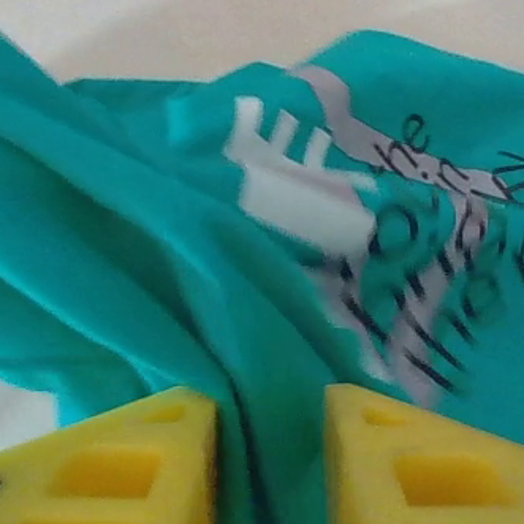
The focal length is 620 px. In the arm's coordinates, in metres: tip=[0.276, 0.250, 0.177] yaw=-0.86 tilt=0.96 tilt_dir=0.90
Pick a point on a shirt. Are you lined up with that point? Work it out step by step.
Shirt: pixel (271, 442)
Going straight down, the gripper lands at: (276, 412)
Gap right in the picture ≈ 0.001 m
Gap up in the picture ≈ -0.005 m
Picture right, in the arm's axes = (cos(yaw), sin(yaw)) = (cos(-0.86), sin(-0.86)) = (0.652, -0.758)
Picture up, in the arm's axes = (-sin(yaw), cos(yaw)) = (0.758, 0.652)
Move = gap right × picture right + gap up × picture up = 0.001 × (0.652, -0.758) + (-0.005) × (0.758, 0.652) = (-0.003, -0.004) m
New position = tip + move = (0.276, 0.250) + (-0.003, -0.004) = (0.273, 0.246) m
Distance to move = √((-0.003)² + (-0.004)²) = 0.005 m
Lined up (within 0.02 m)? 0.005 < 0.02, so yes
